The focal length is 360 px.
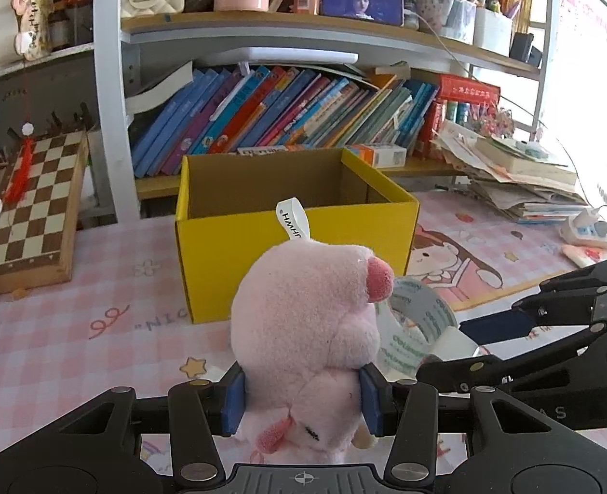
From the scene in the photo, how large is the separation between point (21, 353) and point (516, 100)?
44.79 inches

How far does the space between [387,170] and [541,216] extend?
337mm

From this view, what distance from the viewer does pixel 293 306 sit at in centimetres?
13.4

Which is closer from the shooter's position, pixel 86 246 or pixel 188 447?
pixel 188 447

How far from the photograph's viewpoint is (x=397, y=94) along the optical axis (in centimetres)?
69.8

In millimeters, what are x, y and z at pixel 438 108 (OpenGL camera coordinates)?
(302, 319, -736)

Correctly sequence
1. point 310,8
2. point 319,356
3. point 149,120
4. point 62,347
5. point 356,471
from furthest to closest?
1. point 149,120
2. point 310,8
3. point 62,347
4. point 319,356
5. point 356,471

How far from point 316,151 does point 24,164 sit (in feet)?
1.516

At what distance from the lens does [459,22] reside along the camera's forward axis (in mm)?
560

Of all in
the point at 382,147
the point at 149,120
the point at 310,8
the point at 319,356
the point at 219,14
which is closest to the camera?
the point at 319,356

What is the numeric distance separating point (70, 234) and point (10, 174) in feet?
0.612

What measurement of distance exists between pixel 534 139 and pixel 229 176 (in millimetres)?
765

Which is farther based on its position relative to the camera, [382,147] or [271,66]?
[382,147]

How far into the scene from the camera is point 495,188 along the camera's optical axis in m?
0.630

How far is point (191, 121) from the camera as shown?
0.598 meters

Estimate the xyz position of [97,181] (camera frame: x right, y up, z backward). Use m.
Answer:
(-0.376, 0.127, -0.575)

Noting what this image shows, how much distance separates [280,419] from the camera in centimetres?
12.0

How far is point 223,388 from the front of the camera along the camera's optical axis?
104 millimetres

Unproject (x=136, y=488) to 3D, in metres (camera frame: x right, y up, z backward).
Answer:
(-0.030, -0.042, -0.048)

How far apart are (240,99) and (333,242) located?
1.304 feet

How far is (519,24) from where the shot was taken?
652mm

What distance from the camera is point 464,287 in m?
0.431

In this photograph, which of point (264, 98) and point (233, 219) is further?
point (264, 98)
